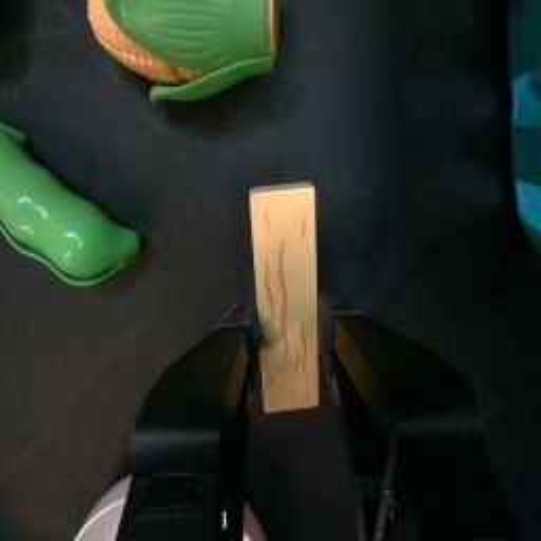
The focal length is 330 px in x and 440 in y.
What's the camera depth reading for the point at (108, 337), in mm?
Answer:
172 millimeters
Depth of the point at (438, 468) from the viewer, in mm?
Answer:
70 millimeters
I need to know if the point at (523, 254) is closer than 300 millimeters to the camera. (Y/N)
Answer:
Y
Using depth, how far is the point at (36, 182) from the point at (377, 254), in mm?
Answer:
155 millimeters
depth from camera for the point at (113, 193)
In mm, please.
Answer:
161 millimeters
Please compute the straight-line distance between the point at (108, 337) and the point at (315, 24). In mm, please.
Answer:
153 millimeters
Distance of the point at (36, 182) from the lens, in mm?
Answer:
139 millimeters
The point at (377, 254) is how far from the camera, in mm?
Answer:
163 millimeters
